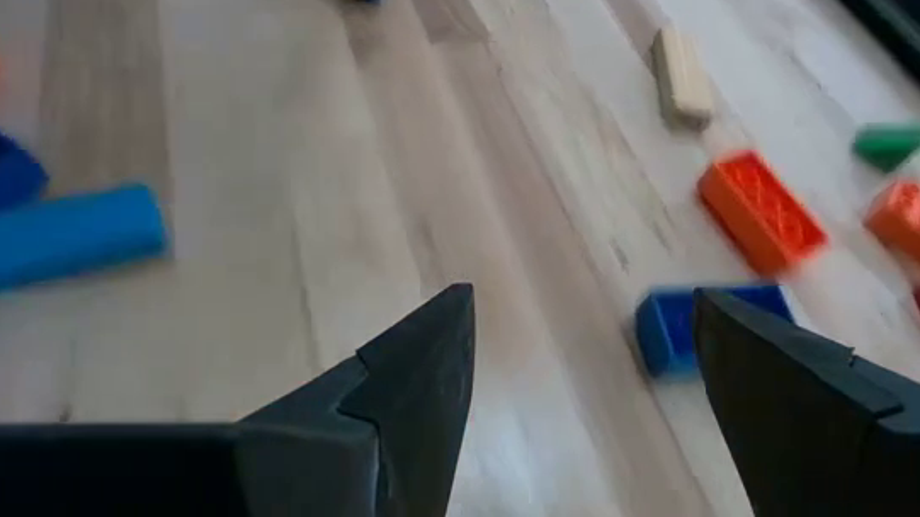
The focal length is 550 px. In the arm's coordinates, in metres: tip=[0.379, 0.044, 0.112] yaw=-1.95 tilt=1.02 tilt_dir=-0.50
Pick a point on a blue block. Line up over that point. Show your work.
Blue block: at (62, 237)
Where the gripper would land: (503, 455)
Gap right in the image: about -0.163 m
Gap up in the image: about 0.057 m
Image right, in the arm's axes = (cos(yaw), sin(yaw)) = (cos(-1.95), sin(-1.95)) = (-0.370, -0.929)
Image up, in the arm's axes = (-sin(yaw), cos(yaw)) = (0.929, -0.370)
Move = gap right * image right + gap up * image up = -0.163 * (-0.370, -0.929) + 0.057 * (0.929, -0.370) = (0.113, 0.130) m
New position = tip + move = (0.379, 0.044) + (0.113, 0.130) = (0.492, 0.174) m
Length of the move = sqrt(0.113^2 + 0.130^2) = 0.172 m
Lined up before the move (within 0.02 m)? 0.172 >= 0.02, so no
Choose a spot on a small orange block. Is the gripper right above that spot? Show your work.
Small orange block: at (769, 225)
Where the gripper would land: (503, 455)
Gap right in the image: about 0.123 m
Gap up in the image: about 0.108 m
Image right, in the arm's axes = (cos(yaw), sin(yaw)) = (cos(-1.95), sin(-1.95)) = (-0.370, -0.929)
Image up, in the arm's axes = (-sin(yaw), cos(yaw)) = (0.929, -0.370)
Move = gap right * image right + gap up * image up = 0.123 * (-0.370, -0.929) + 0.108 * (0.929, -0.370) = (0.055, -0.154) m
New position = tip + move = (0.379, 0.044) + (0.055, -0.154) = (0.434, -0.110) m
Length of the move = sqrt(0.055^2 + (-0.154)^2) = 0.164 m
Lined up (within 0.02 m)? 0.164 >= 0.02, so no
